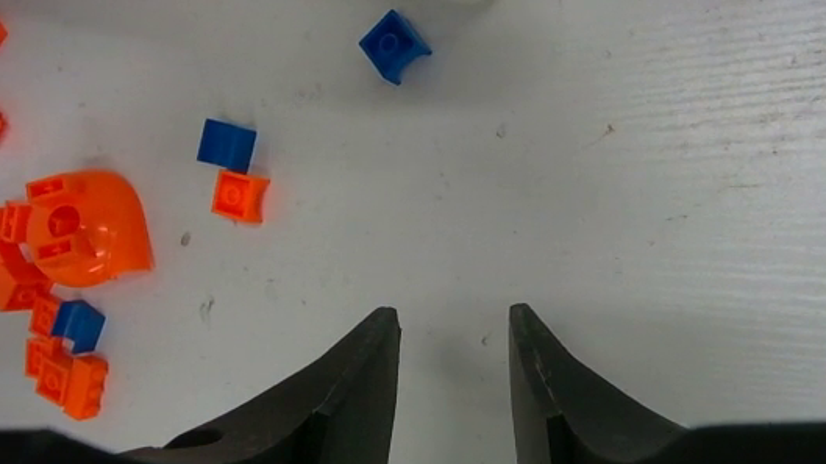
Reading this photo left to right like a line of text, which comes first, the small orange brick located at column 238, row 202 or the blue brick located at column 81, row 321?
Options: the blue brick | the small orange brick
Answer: the blue brick
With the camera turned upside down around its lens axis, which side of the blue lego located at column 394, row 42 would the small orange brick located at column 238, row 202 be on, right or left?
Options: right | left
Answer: right
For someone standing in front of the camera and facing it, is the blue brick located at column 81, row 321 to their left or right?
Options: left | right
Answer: right
